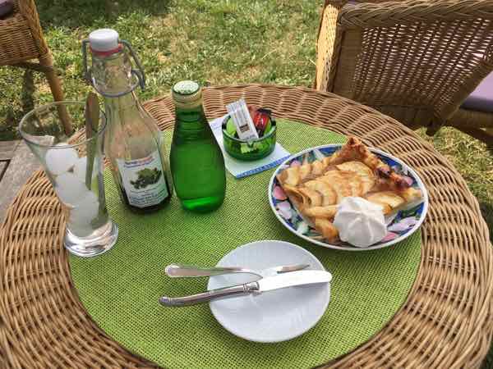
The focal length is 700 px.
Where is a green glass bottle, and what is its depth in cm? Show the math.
Location: (195, 152)
Endpoints: (184, 82), (205, 211)
Size in pixels = √((205 - 184)² + (211 - 82)²) = 131 px
True size ≈ 14.9 cm
Depth = focal length · true size / size in pixels = 700 · 14.9 / 131 = 79.6 cm
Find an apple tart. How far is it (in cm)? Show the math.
Location: (344, 183)
Endpoints: (283, 189), (418, 189)
Size in pixels = 418 - 283 = 135 px
True size ≈ 15.4 cm
Depth = focal length · true size / size in pixels = 700 · 15.4 / 135 = 79.9 cm
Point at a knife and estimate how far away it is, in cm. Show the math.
Location: (253, 287)
Endpoints: (161, 303), (330, 274)
Size in pixels = √((330 - 161)² + (303 - 274)²) = 171 px
True size ≈ 17.5 cm
Depth = focal length · true size / size in pixels = 700 · 17.5 / 171 = 71.6 cm
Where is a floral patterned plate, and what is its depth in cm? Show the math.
Location: (308, 233)
Endpoints: (269, 193), (426, 210)
Size in pixels = √((426 - 269)² + (210 - 193)²) = 158 px
True size ≈ 18.0 cm
Depth = focal length · true size / size in pixels = 700 · 18.0 / 158 = 79.7 cm
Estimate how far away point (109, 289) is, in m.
0.744
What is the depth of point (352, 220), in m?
0.734
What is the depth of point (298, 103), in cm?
98.2
